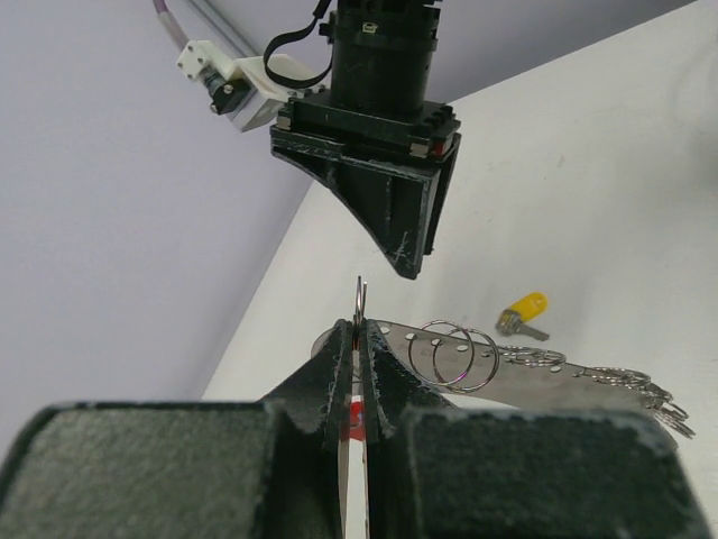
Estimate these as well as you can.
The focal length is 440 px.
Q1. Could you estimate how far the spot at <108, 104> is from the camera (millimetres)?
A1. Estimated at 690 mm.

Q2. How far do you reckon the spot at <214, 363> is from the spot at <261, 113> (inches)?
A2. It comes to 23.1 in.

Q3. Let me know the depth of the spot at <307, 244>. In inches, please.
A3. The spot at <307, 244> sits about 30.7 in away.

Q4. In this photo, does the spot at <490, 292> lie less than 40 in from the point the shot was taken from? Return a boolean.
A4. true

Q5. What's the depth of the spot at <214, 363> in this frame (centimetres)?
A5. Its depth is about 78.1 cm.

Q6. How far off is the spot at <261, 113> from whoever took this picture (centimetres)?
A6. About 29.4 cm from the camera.

